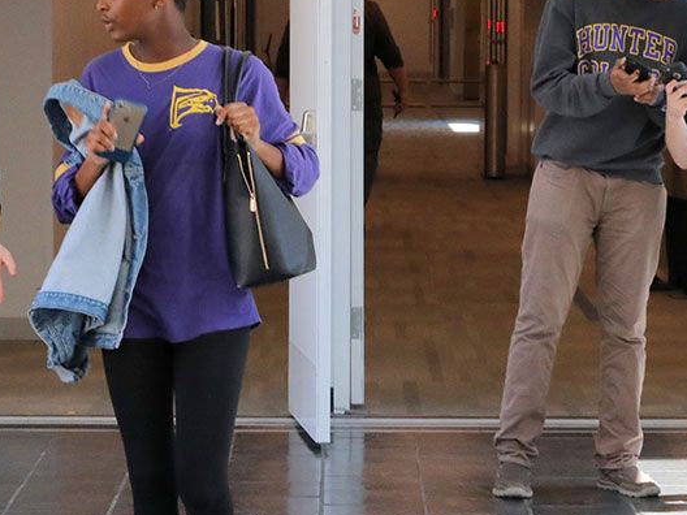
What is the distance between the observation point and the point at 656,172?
6331 mm

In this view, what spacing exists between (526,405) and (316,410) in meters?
1.01

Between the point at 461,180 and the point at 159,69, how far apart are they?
56.6 ft

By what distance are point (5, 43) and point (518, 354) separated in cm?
437

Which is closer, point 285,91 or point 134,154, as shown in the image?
point 134,154

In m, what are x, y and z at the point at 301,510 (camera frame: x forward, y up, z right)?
(6.34, -0.75, -0.13)

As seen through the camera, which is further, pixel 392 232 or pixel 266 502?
pixel 392 232

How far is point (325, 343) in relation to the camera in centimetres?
732

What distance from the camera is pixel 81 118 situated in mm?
4138

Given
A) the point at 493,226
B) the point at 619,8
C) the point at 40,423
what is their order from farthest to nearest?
the point at 493,226
the point at 40,423
the point at 619,8

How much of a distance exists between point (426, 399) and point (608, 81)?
239 centimetres

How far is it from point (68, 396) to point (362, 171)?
5.16 feet

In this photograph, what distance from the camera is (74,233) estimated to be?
13.3 ft

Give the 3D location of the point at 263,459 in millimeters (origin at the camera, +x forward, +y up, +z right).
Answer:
(7104, -671, -266)

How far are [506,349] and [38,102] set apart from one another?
2457 millimetres

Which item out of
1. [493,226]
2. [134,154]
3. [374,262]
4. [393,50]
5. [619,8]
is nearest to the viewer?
[134,154]

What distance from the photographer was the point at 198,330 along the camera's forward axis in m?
4.19

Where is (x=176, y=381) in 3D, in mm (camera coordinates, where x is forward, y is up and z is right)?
(4270, -248, -335)

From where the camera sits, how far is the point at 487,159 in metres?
21.7

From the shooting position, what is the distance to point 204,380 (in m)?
4.22

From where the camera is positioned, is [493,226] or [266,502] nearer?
[266,502]

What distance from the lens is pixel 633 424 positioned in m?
6.56

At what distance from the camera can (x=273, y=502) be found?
6.44 metres
